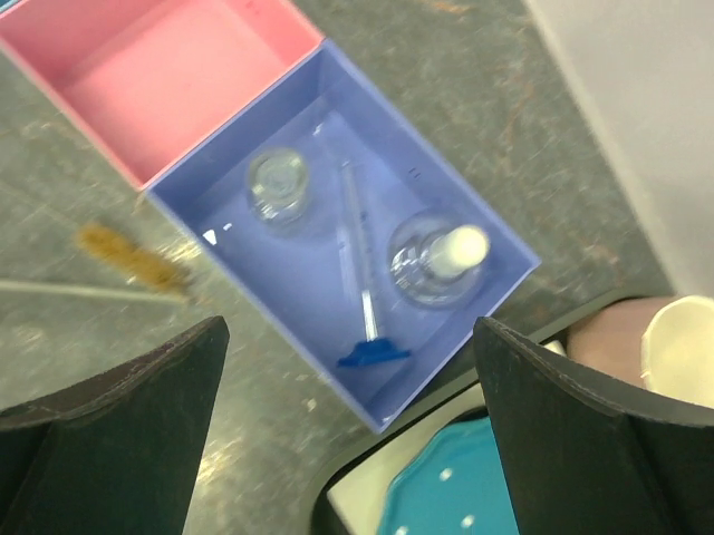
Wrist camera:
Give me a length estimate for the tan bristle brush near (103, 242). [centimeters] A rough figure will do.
9 cm.
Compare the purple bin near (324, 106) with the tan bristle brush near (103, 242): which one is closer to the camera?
The tan bristle brush is in front.
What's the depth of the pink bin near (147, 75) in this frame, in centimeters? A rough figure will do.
36 cm, roughly.
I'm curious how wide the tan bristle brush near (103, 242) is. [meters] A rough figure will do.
I'd estimate 0.02 m.
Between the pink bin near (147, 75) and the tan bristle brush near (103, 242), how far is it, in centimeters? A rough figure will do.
Roughly 15 cm in a straight line.
